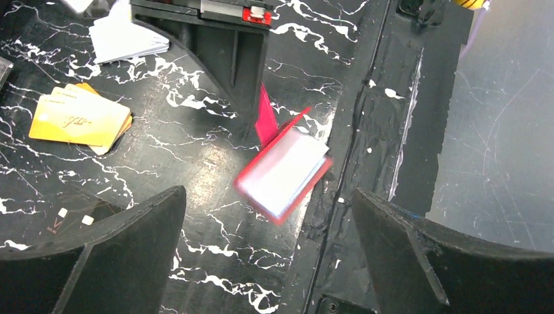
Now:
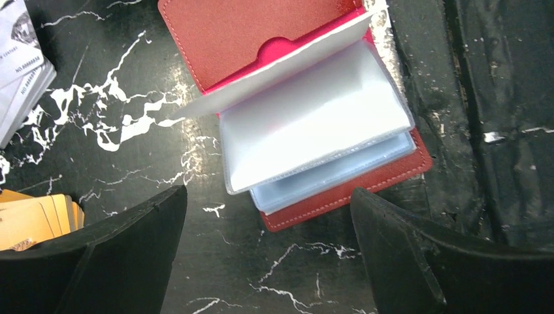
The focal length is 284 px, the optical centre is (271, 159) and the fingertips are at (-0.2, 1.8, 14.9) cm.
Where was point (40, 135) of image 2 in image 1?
[133, 72]
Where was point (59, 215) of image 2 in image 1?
[119, 118]
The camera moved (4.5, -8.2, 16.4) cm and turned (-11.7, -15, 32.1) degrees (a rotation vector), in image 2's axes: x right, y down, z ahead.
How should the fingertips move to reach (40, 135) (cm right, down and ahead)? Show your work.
Same point in image 1: (133, 72)
Lens distortion: small
Corrected for the turn = (133, 72) rotated by (11.7, 15, -32.1) degrees = (170, 85)
Disparity in x = 170 - 40 = 130 px
Pixels from centre = 170 - 271 = -101 px
Depth = (focal length * move right - pixels from centre * move ahead) / disparity = (284 * 4.5 - (-101) * 16.4) / 130 = (1278 - (-1656.4)) / 130 = 2934.4 / 130 = 22.6 cm
Right of the camera: about -18.7 cm
Down from the camera: about -1.9 cm
Offset = (right, down, depth) - fingertips = (-18.7, -1.9, 22.6) - (-0.2, 1.8, 14.9) = (-18.5, -3.7, 7.7) cm
If I closed now, would that point be between the fingertips? no
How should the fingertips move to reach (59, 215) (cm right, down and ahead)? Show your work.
Same point in image 1: (119, 118)
Lens distortion: small
Corrected for the turn = (119, 118) rotated by (11.7, 15, -32.1) degrees = (186, 129)
Disparity in x = 186 - 59 = 127 px
Pixels from centre = 186 - 271 = -85 px
Depth = (focal length * move right - pixels from centre * move ahead) / disparity = (284 * 4.5 - (-85) * 16.4) / 127 = (1278 - (-1394)) / 127 = 2672 / 127 = 21.0 cm
Right of the camera: about -16.0 cm
Down from the camera: about 4.2 cm
Offset = (right, down, depth) - fingertips = (-16.0, 4.2, 21.0) - (-0.2, 1.8, 14.9) = (-15.8, 2.4, 6.1) cm
If I closed now, would that point be between the fingertips? no
